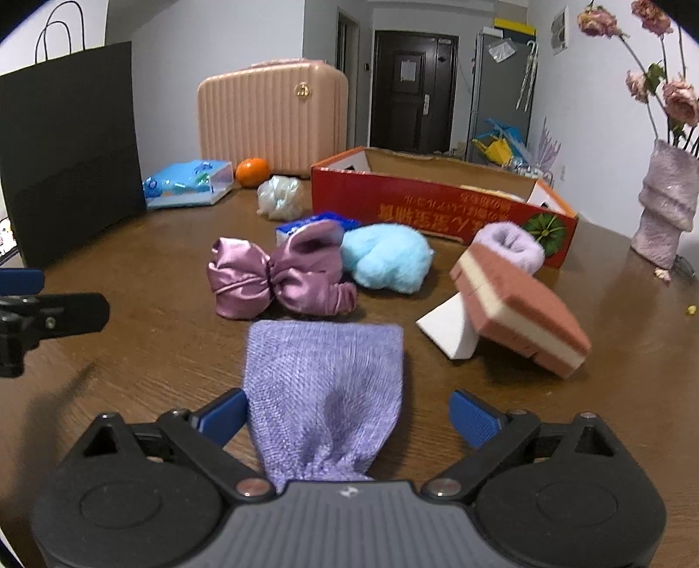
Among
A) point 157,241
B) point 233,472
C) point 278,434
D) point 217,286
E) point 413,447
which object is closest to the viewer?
point 233,472

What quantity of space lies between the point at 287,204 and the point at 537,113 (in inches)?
108.43

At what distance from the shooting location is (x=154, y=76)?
2366mm

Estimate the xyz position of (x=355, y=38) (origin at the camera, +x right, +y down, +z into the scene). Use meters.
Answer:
(0.061, -3.418, 2.930)

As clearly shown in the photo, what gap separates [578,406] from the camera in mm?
178

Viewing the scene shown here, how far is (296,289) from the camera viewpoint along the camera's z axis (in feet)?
0.74

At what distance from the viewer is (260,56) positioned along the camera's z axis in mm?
2124

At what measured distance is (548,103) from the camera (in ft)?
5.46

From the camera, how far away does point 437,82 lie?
356.7 cm

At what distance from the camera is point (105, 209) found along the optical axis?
407 mm

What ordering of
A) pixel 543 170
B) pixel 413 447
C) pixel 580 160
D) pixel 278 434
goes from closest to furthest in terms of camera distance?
pixel 278 434 → pixel 413 447 → pixel 580 160 → pixel 543 170

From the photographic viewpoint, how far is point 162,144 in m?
2.88

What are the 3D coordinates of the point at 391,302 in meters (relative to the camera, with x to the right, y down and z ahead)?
(0.033, -0.011, 0.265)

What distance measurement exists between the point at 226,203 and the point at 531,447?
1.686 ft

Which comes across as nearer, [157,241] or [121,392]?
[121,392]

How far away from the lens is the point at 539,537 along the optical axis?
0.04 meters

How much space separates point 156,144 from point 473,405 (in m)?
4.13

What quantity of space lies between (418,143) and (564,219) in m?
4.64

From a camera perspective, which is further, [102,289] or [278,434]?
[102,289]

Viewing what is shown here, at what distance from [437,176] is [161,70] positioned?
12.210 ft

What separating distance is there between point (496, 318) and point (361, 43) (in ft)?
15.06

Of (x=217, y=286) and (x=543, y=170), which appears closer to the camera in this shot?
(x=217, y=286)

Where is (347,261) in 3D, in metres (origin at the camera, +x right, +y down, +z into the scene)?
(-0.003, -0.046, 0.275)
